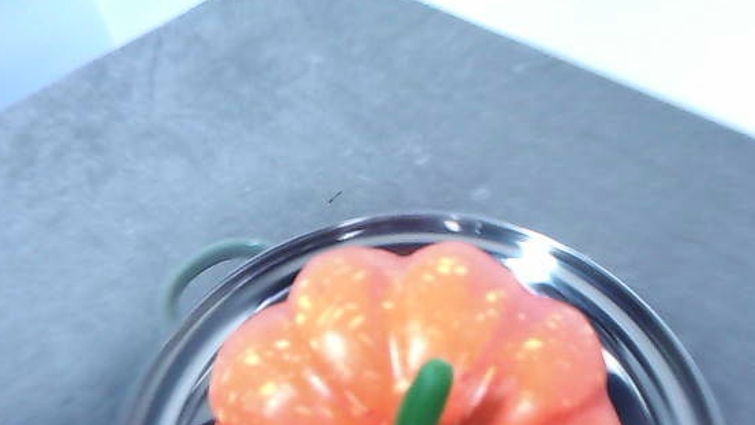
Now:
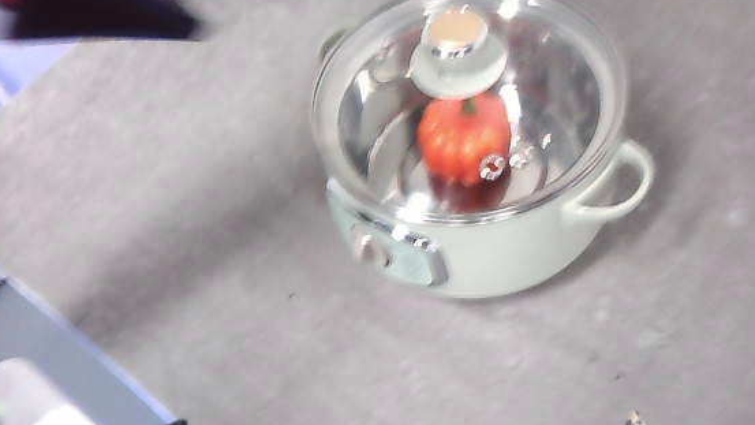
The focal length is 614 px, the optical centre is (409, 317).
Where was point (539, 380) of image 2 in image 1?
out of view
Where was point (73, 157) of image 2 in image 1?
out of view
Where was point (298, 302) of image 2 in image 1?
out of view
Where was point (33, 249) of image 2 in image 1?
out of view
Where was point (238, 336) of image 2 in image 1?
out of view
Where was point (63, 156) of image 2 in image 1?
out of view
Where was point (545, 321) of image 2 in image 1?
out of view
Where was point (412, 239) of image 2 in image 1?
out of view
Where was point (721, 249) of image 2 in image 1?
out of view
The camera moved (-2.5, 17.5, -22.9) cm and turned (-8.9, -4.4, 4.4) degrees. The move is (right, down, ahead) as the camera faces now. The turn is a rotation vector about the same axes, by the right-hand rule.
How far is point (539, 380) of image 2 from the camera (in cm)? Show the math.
Same point in image 1: out of view, so can't triangulate
Depth by eye ≈ 50.8 cm
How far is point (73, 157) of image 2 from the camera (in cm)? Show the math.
Same point in image 1: out of view, so can't triangulate
Depth by eye ≈ 69.0 cm
